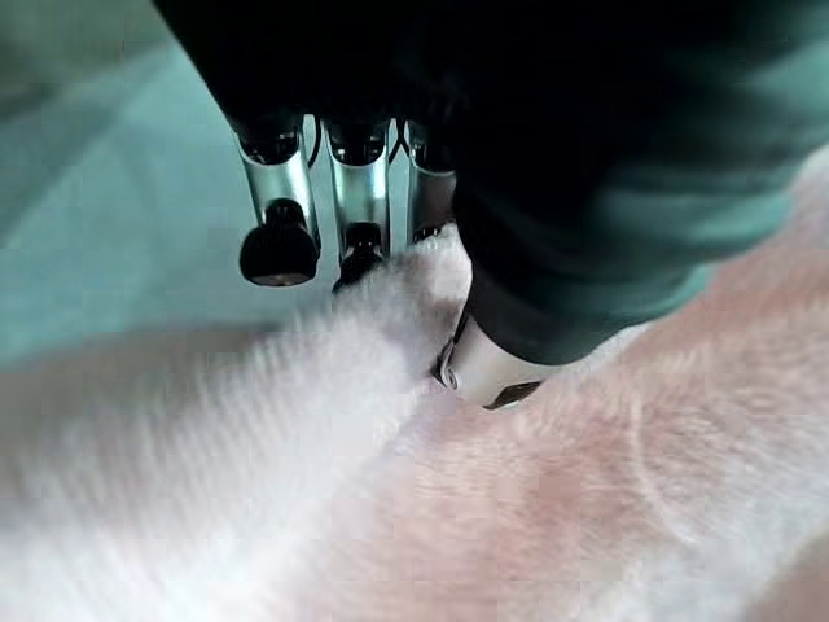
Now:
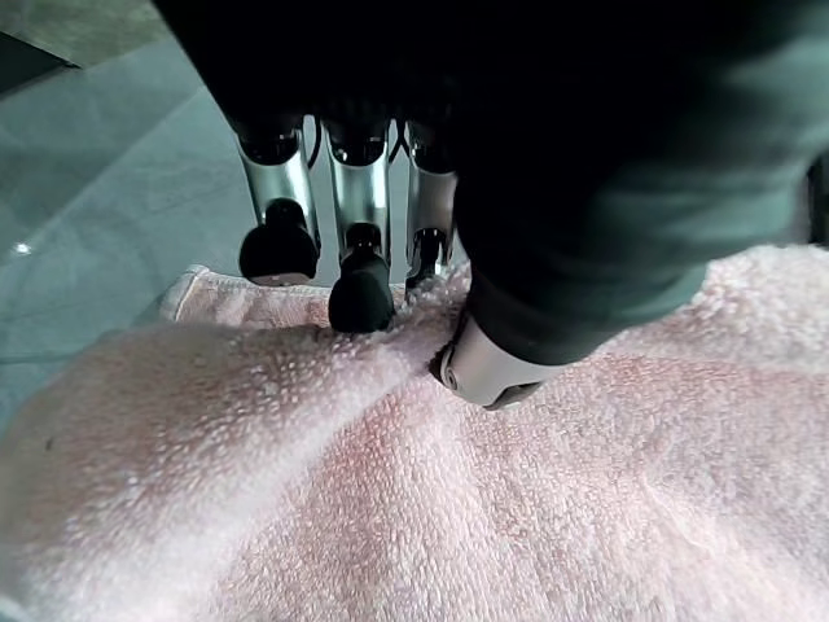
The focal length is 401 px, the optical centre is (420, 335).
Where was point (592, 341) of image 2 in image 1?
on the gripper
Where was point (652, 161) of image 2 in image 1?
on the gripper
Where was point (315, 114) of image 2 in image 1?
on the gripper
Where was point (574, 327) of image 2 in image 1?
on the gripper
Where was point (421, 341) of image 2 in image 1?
moved
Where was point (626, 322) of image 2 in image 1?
on the gripper
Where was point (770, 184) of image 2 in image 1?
on the gripper
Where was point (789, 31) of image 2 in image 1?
on the gripper
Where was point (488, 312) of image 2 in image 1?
on the gripper
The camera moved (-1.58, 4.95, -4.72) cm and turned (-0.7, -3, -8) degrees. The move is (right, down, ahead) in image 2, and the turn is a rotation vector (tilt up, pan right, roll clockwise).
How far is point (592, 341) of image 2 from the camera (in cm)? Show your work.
In image 1: it moves with the camera, so can't triangulate
Depth by eye ≈ 8.0 cm
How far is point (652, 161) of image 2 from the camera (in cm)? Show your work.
In image 1: it moves with the camera, so can't triangulate
Depth by eye ≈ 4.7 cm
